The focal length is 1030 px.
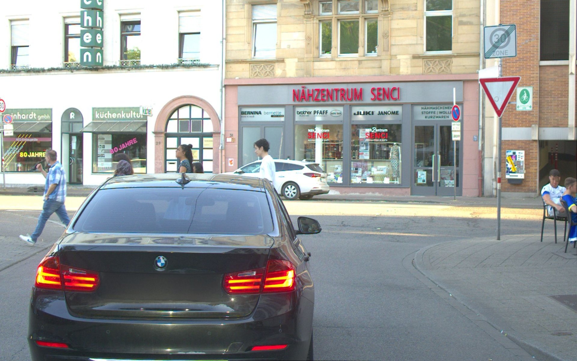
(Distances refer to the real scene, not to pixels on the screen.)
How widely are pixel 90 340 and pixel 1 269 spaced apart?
30.0ft

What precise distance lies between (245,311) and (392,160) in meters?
35.9

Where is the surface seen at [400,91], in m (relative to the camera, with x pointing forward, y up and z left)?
(39.83, 3.30, -4.39)

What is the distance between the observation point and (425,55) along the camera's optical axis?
39.5 m

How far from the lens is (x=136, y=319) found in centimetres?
582

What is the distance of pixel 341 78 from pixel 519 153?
7.56m

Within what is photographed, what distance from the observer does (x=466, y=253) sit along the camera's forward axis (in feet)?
53.1

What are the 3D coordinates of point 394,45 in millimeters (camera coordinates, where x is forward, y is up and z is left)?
(39996, 5065, -4194)

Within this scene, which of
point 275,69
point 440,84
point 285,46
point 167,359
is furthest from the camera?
point 285,46

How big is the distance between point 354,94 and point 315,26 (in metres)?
3.19

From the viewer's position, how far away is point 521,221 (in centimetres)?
2414

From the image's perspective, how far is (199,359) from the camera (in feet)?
18.9

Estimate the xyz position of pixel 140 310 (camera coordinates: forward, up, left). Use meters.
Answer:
(5.85, -0.75, 0.83)

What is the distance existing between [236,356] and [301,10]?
3639 cm

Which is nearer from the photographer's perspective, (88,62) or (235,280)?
(235,280)

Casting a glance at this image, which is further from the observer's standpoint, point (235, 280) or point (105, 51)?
point (105, 51)

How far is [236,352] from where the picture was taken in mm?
5722

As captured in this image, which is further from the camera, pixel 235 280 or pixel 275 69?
pixel 275 69

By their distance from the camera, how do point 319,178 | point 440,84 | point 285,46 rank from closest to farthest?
1. point 319,178
2. point 440,84
3. point 285,46

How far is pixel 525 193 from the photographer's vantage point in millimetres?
38198

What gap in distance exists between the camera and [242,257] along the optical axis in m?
5.88

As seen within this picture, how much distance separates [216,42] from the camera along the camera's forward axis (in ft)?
140

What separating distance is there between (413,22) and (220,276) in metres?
34.9
